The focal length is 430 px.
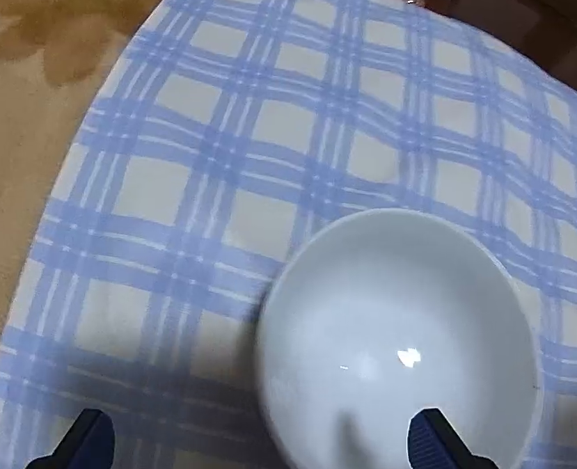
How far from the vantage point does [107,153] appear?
179 millimetres

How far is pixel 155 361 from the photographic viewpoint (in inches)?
5.96

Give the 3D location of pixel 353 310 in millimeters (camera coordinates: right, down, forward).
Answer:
(26, 30, 166)

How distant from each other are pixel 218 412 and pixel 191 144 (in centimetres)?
11.8

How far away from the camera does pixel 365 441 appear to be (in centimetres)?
15.3

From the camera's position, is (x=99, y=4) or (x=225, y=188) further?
(x=99, y=4)

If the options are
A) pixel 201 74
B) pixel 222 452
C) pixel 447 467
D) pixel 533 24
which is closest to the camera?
pixel 447 467

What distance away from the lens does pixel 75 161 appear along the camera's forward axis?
17.4 cm

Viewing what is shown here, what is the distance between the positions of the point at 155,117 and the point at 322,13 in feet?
0.48

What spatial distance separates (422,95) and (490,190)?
0.07 m

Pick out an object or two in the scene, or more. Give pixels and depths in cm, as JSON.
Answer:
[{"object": "checked cloth", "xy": [338, 124], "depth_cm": 22.2}]

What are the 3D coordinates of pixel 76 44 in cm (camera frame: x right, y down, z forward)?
(-11.8, -11.5, 21.0)

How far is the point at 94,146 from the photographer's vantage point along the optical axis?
17.9 cm

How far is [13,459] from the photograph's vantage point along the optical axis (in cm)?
12.2

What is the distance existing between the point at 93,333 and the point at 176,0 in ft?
0.68

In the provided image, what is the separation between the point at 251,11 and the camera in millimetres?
249

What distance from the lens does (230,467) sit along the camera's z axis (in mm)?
141

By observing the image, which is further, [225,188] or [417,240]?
[225,188]
